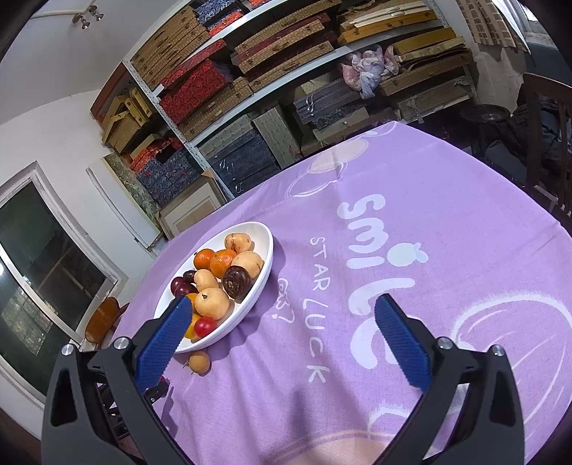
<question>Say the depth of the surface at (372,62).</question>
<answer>That's 86.7 centimetres.</answer>
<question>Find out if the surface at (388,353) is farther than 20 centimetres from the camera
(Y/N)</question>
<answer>N</answer>
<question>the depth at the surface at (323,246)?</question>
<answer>I'd estimate 28.8 centimetres.</answer>
